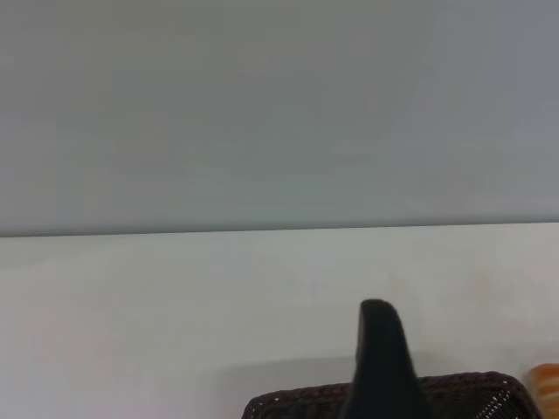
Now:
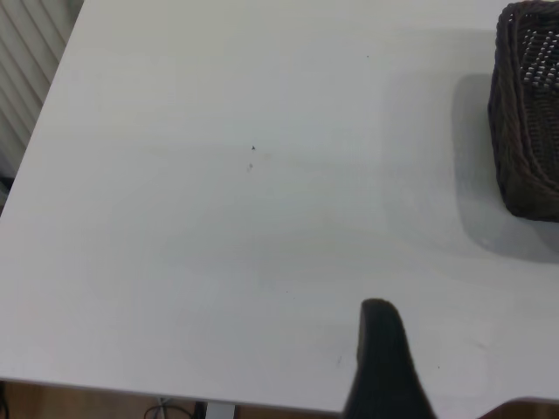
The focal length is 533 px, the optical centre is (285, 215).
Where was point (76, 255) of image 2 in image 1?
out of view
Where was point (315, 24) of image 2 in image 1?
[75, 388]
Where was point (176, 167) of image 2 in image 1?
out of view
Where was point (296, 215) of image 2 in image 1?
out of view
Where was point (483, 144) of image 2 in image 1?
out of view
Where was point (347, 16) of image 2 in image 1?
[109, 372]
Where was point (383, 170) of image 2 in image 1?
out of view
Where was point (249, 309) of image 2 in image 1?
out of view
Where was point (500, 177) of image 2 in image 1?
out of view
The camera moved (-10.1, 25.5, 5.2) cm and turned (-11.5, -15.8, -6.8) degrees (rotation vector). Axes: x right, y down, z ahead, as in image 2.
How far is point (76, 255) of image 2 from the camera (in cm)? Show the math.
Same point in image 1: out of view, so can't triangulate
Estimated depth ~ 46.6 cm
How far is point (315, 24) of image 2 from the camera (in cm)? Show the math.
Same point in image 1: (75, 388)
Lens distortion: small
Without the rotation = (75, 388) rotated by (11.5, 15.8, 6.8) degrees = (226, 253)
Disparity in y = 253 - 24 = 229 px
Pixels from centre = 253 - 215 = 38 px
Depth = (focal length * move down - pixels from centre * move ahead) / disparity = (533 * 25.5 - 38 * 5.2) / 229 = (13591.5 - 197.6) / 229 = 13393.9 / 229 = 58.5 cm
